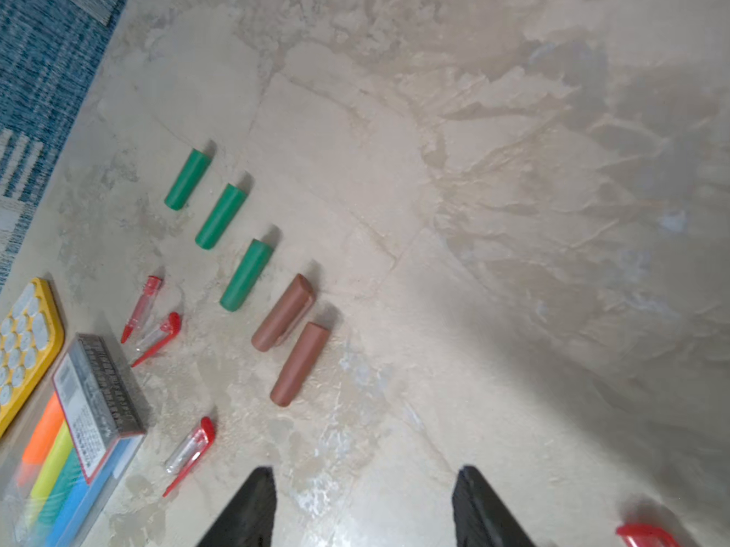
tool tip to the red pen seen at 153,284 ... 0.22 meters.
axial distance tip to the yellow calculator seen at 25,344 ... 0.20 meters.
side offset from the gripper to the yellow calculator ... Left by 0.29 meters.
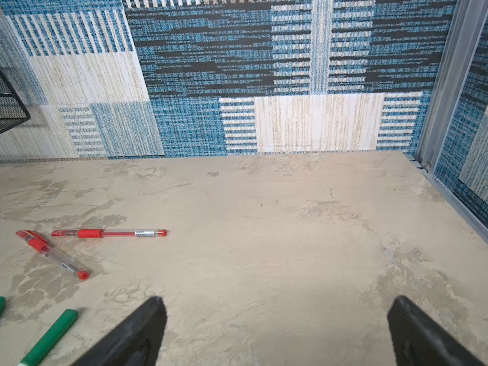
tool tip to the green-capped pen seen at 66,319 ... 0.24 meters.
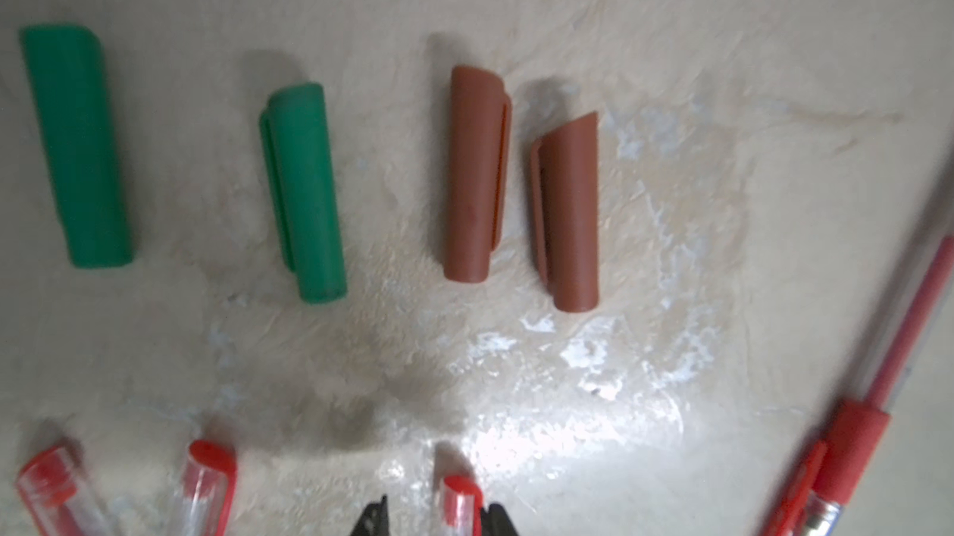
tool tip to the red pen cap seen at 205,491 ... 0.06 meters.
